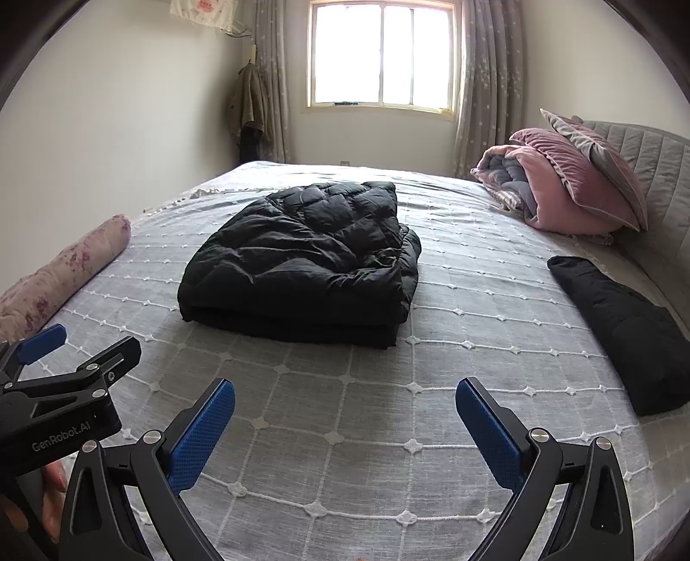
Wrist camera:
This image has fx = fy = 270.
[request] Can the camera see the jacket right now? Yes or no?
[reply] Yes
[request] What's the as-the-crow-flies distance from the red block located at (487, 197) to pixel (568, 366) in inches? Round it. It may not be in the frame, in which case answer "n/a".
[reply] n/a
